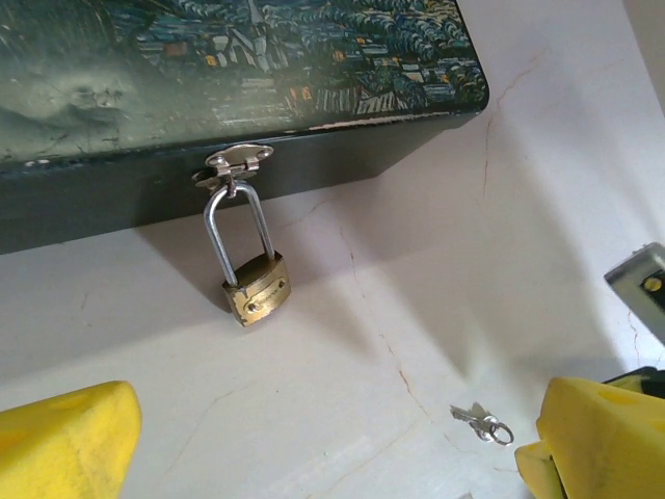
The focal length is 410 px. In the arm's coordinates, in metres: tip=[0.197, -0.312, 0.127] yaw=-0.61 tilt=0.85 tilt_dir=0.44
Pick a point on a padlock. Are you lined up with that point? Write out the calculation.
Padlock: at (257, 288)
Where the gripper would land, going straight down: (223, 380)
Offset right in the image ≈ 0.007 m
Offset up in the image ≈ 0.040 m
Image right, in the arm's axes = (cos(yaw), sin(yaw)) = (cos(-0.61), sin(-0.61)) = (0.820, -0.573)
Image up, in the arm's axes = (-sin(yaw), cos(yaw)) = (0.573, 0.820)
Move = offset right × image right + offset up × image up = 0.007 × (0.820, -0.573) + 0.040 × (0.573, 0.820) = (0.029, 0.029) m
Target = tip + move = (0.197, -0.312) + (0.029, 0.029) = (0.226, -0.283) m
Length of the move = √(0.029² + 0.029²) = 0.041 m
Lined up (within 0.02 m)? 0.041 ≥ 0.02, so no
